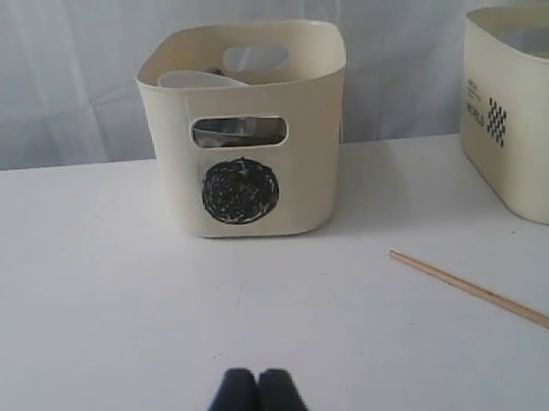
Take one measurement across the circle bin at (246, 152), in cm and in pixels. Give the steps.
Real size ≈ 15.6 cm
Edges: (151, 135), (340, 124)
Size in pixels = √((340 - 151)² + (135 - 124)²) = 189 px
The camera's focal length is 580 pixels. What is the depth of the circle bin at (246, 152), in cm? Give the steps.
Distance = focal length × real size / size in pixels = 580 × 15.6 / 189 = 47.9 cm
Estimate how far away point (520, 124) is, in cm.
48.3
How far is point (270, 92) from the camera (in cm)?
43.9
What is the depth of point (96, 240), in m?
0.55
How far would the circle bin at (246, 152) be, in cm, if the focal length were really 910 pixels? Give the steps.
Distance = focal length × real size / size in pixels = 910 × 15.6 / 189 = 75.1 cm
